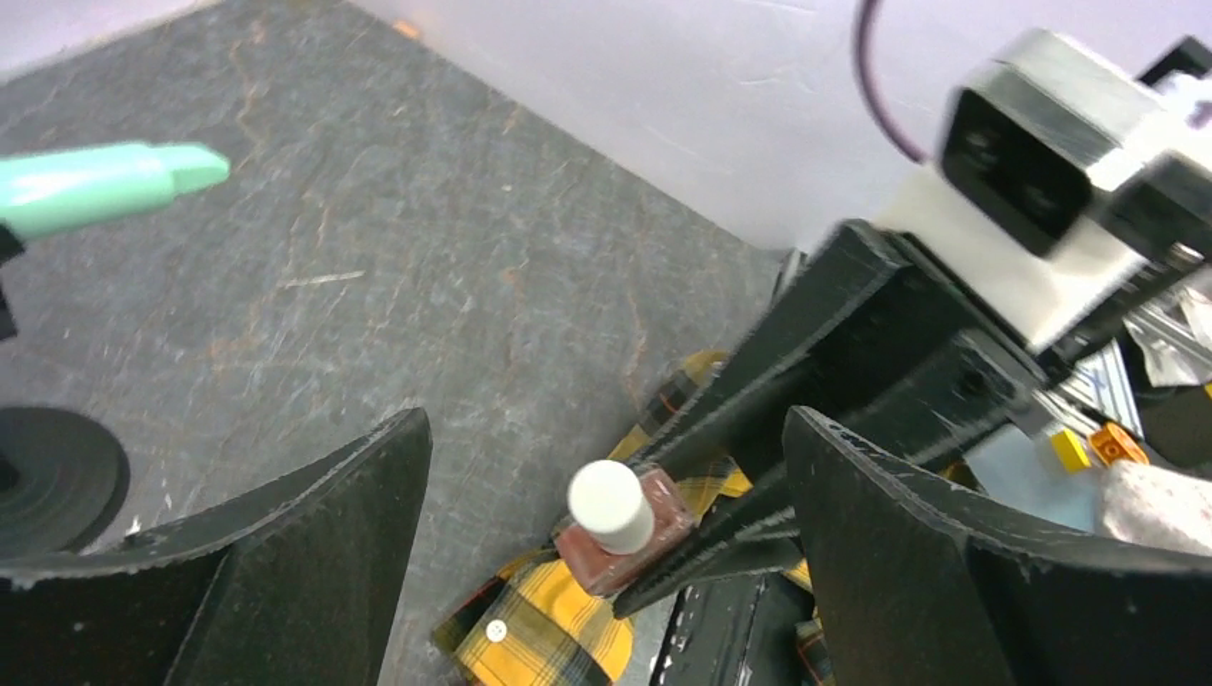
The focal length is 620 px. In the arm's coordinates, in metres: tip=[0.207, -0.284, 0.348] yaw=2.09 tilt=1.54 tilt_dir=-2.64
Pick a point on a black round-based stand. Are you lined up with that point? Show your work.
Black round-based stand: at (65, 468)
Going straight down, the gripper lands at: (434, 671)
Gap right in the picture ≈ -0.239 m
Gap up in the picture ≈ 0.094 m
Picture right, in the arm's axes = (cos(yaw), sin(yaw)) = (cos(2.09), sin(2.09)) = (-0.496, 0.868)
Picture up, in the arm's axes = (-sin(yaw), cos(yaw)) = (-0.868, -0.496)
Move = gap right × picture right + gap up × picture up = -0.239 × (-0.496, 0.868) + 0.094 × (-0.868, -0.496) = (0.037, -0.254) m
Goal = tip + move = (0.207, -0.284) + (0.037, -0.254) = (0.244, -0.538) m
Distance to move = √(0.037² + (-0.254)²) = 0.257 m
Lined up (within 0.02 m)? 0.257 ≥ 0.02, so no
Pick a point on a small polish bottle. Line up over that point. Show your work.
Small polish bottle: at (633, 518)
Going straight down, the gripper lands at: (434, 671)
Gap right in the picture ≈ 0.004 m
Gap up in the picture ≈ -0.024 m, after correcting for the viewing angle (in raw pixels, the point is above the landing spot)
Picture right, in the arm's axes = (cos(yaw), sin(yaw)) = (cos(2.09), sin(2.09)) = (-0.496, 0.868)
Picture up, in the arm's axes = (-sin(yaw), cos(yaw)) = (-0.868, -0.496)
Move = gap right × picture right + gap up × picture up = 0.004 × (-0.496, 0.868) + (-0.024) × (-0.868, -0.496) = (0.019, 0.015) m
Goal = tip + move = (0.207, -0.284) + (0.019, 0.015) = (0.226, -0.269) m
Distance to move = √(0.019² + 0.015²) = 0.024 m
Lined up already (within 0.02 m)? 0.024 ≥ 0.02, so no
